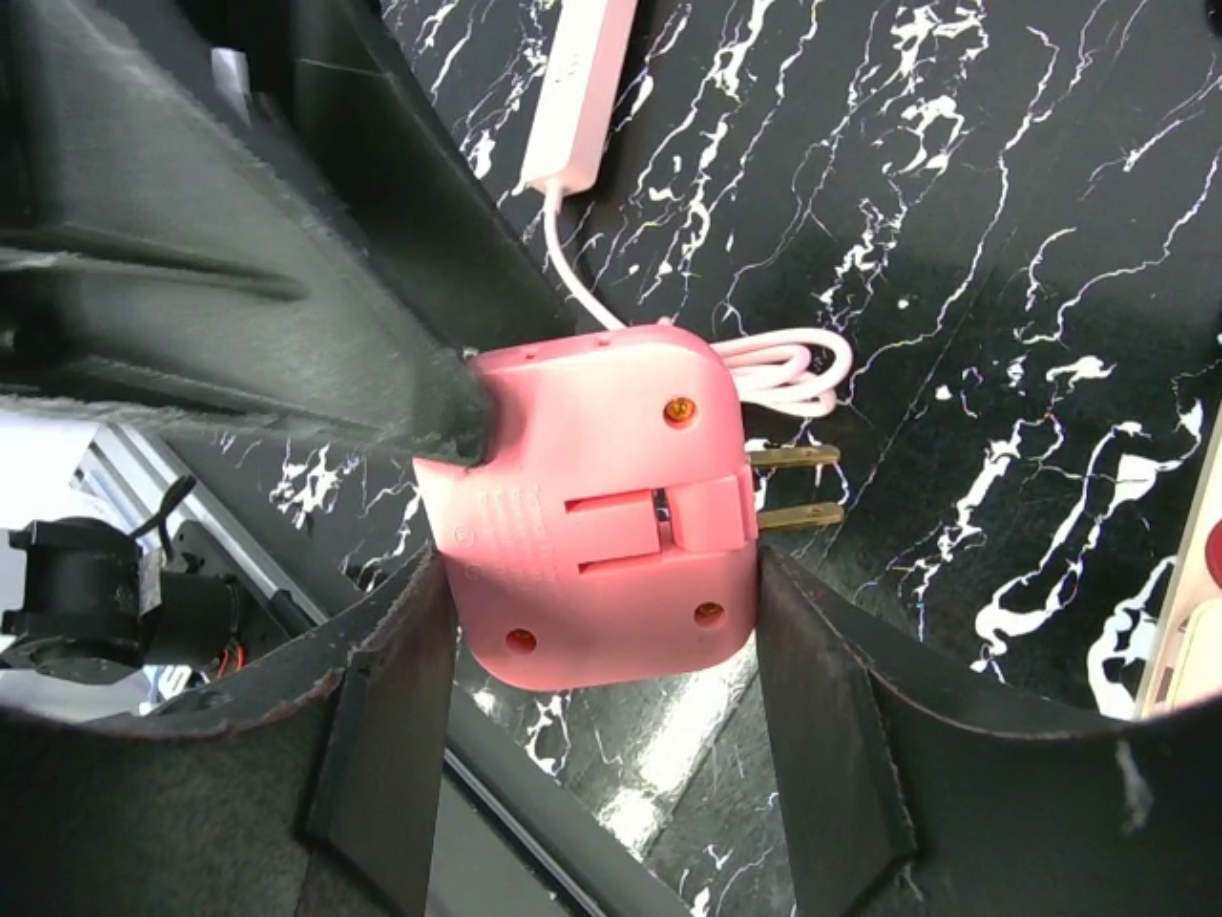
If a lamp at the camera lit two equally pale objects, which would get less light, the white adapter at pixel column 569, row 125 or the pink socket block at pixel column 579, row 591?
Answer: the white adapter
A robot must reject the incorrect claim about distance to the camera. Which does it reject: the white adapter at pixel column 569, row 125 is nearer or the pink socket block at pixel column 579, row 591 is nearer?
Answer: the white adapter is nearer
